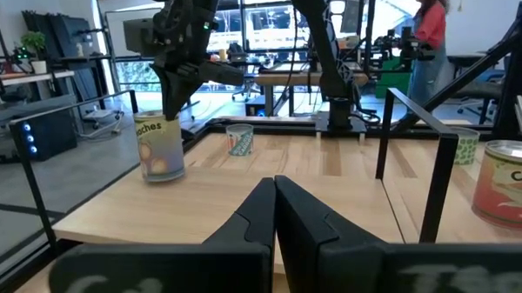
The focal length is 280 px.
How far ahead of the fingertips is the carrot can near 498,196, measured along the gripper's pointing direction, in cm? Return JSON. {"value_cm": 22}
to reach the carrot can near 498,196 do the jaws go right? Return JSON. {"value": true}
